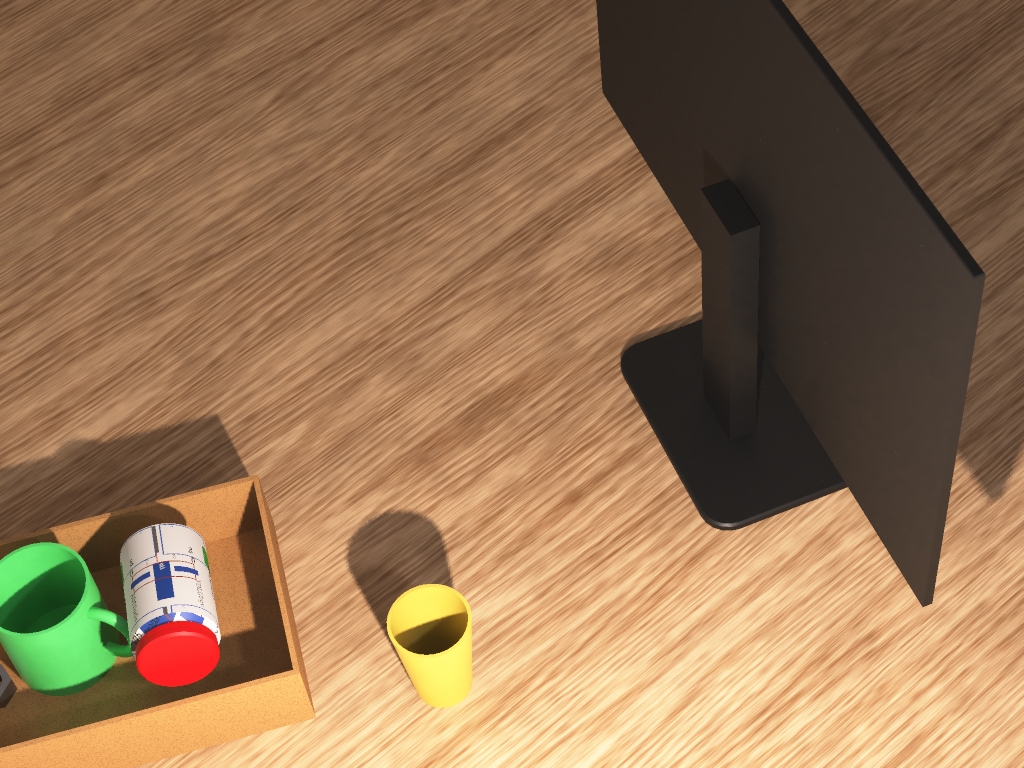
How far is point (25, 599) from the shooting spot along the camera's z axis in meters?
1.628

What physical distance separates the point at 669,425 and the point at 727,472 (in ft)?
0.236

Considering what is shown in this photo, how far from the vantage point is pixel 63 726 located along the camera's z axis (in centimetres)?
159.4

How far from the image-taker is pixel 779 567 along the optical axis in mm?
1630

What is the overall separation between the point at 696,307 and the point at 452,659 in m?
0.471

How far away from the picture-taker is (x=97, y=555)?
1.667 meters

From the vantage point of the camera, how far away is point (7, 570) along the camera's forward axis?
62.60 inches

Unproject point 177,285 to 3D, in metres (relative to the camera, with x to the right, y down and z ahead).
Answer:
(-0.326, -0.096, 1.884)

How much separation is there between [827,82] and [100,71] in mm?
1057

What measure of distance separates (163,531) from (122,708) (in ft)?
0.506

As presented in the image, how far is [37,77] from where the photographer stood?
6.842 feet

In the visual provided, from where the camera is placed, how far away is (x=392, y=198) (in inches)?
75.98

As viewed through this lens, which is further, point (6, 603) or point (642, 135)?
point (642, 135)

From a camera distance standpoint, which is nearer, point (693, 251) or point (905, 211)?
point (905, 211)

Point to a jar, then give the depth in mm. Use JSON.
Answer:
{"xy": [170, 604], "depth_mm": 1521}

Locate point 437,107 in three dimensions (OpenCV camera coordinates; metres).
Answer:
(-0.077, -0.287, 2.003)

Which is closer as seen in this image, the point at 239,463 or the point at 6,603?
the point at 6,603

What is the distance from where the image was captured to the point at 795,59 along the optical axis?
1300 mm

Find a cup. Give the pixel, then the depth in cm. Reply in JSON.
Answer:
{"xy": [430, 632], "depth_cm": 157.4}
